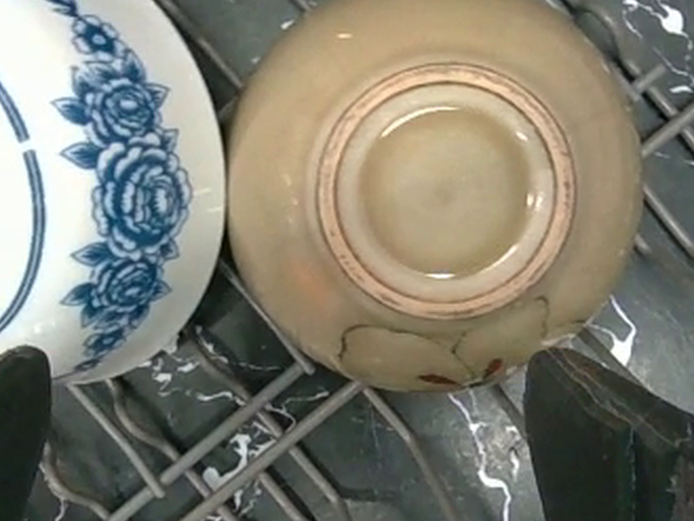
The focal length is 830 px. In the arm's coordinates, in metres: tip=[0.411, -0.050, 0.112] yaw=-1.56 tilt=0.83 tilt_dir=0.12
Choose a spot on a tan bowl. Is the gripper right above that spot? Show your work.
Tan bowl: at (437, 146)
Where the gripper would land: (315, 331)
Offset right in the image: about 0.027 m
Offset up in the image: about 0.041 m
Image right, in the arm's axes = (cos(yaw), sin(yaw)) = (cos(-1.56), sin(-1.56)) = (0.011, -1.000)
Image up, in the arm's axes = (-sin(yaw), cos(yaw)) = (1.000, 0.011)
Move = offset right * image right + offset up * image up = 0.027 * (0.011, -1.000) + 0.041 * (1.000, 0.011) = (0.041, -0.027) m
Goal = tip + move = (0.411, -0.050) + (0.041, -0.027) = (0.452, -0.077) m
Distance to move = sqrt(0.041^2 + (-0.027)^2) = 0.049 m
Lined up (within 0.02 m)? 0.049 >= 0.02, so no
